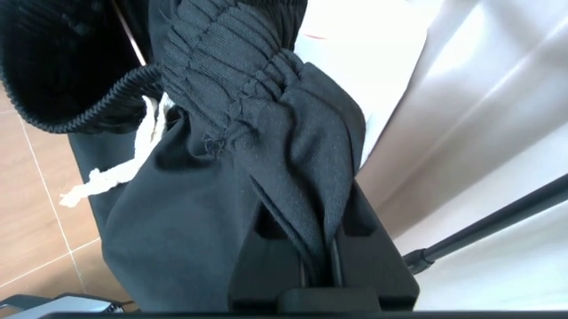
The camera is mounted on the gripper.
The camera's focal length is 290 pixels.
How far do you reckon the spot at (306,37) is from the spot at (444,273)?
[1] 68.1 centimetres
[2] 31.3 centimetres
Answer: [1] 68.1 centimetres
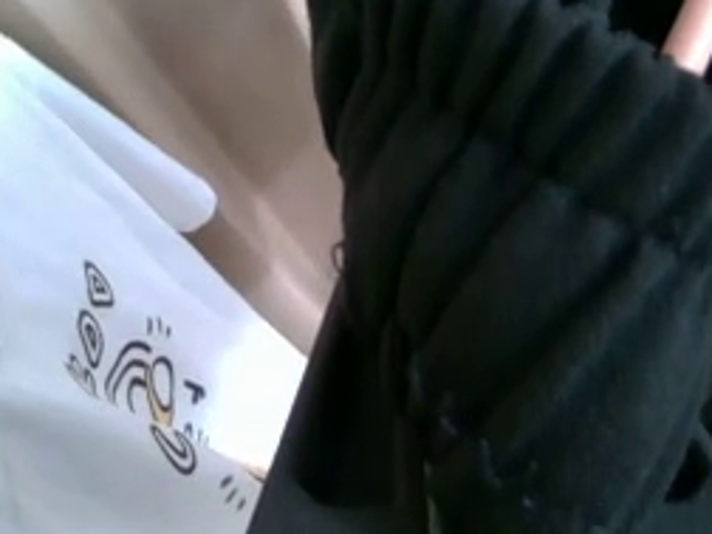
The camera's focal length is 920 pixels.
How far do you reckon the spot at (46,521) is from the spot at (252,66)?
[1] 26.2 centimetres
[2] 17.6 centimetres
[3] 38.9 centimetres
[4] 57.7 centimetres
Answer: [4] 57.7 centimetres
